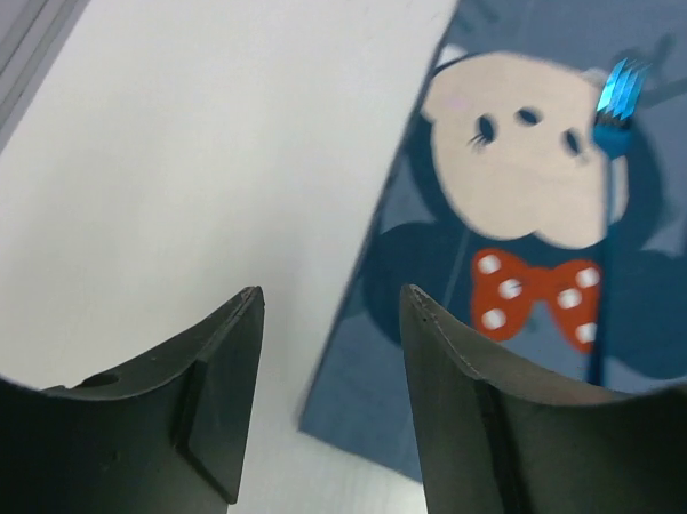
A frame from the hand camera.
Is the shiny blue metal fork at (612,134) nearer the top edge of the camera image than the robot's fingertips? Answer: Yes.
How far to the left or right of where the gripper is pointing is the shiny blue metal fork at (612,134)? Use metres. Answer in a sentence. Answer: Taken left-right from the claw, the shiny blue metal fork at (612,134) is located 0.18 m right.
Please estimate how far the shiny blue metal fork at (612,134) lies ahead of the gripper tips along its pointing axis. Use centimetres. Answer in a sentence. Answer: Ignoring sideways offset, the shiny blue metal fork at (612,134) is ahead of the fingertips along the gripper's axis by 15 cm.
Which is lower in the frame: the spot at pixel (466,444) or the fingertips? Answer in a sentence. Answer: In the frame, the spot at pixel (466,444) appears lower than the fingertips.
